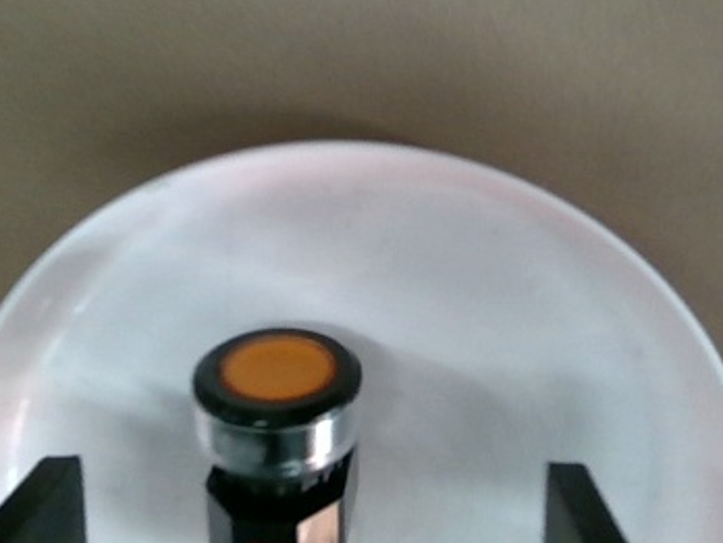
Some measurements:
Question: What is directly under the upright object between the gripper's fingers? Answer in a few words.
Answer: a whitish round plate

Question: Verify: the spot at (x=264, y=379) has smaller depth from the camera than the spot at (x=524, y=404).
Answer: Yes.

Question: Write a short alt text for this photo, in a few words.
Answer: Orange-topped black and silver object on a plate

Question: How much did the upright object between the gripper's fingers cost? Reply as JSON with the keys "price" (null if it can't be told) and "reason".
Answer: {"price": null, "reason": "The photo shows no price, so the cost can't be told."}

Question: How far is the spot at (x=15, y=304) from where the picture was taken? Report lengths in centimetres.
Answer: 17.7 centimetres.

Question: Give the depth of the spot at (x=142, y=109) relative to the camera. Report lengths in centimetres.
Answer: 18.2 centimetres.

